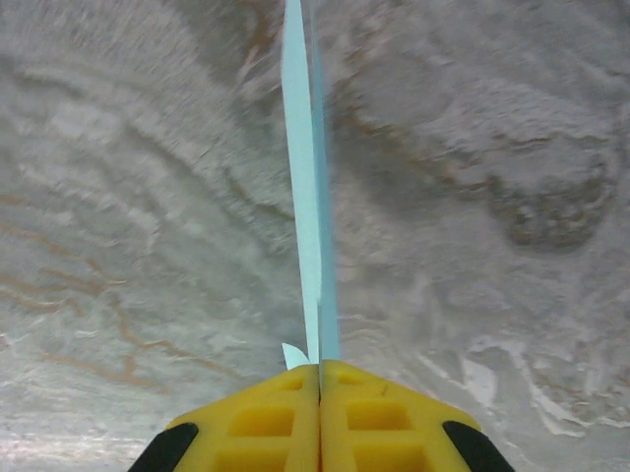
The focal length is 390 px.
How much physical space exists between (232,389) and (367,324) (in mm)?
71

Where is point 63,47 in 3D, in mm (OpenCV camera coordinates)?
(-96, -72, 145)

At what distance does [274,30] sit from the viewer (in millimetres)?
176

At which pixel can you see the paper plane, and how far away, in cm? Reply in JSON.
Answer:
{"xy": [309, 196], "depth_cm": 18.3}

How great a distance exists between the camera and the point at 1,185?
138 millimetres

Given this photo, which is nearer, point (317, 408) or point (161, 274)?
point (317, 408)

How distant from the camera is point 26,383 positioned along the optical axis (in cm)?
14.0

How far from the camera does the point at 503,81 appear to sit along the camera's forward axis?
0.751 feet

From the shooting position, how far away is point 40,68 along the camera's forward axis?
142 mm

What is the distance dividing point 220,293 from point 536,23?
0.826ft

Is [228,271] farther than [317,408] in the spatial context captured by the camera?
Yes

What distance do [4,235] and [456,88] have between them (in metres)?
0.223

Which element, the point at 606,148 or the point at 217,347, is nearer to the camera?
the point at 217,347

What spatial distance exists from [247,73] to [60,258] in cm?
10.8

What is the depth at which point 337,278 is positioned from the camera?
18.7 cm

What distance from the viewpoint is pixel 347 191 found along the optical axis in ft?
0.622

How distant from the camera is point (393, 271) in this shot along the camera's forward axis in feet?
0.654

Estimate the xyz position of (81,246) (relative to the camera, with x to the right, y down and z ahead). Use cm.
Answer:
(-9.1, 0.4, 14.7)
